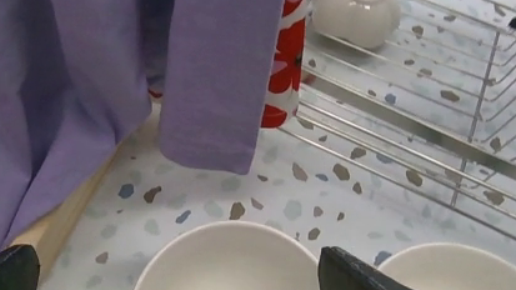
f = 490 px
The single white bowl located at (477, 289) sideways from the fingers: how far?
right: 191 mm
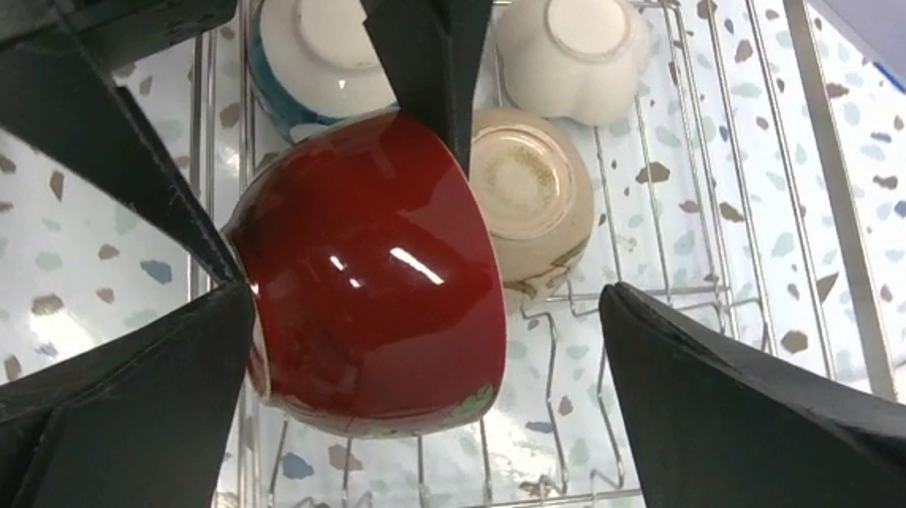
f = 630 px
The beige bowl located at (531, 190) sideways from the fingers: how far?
right: 50 mm
